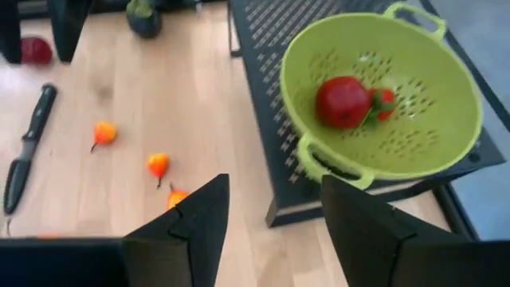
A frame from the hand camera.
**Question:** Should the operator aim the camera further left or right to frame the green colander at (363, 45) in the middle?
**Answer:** Right

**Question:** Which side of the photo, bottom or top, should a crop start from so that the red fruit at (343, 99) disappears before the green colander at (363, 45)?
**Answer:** Bottom

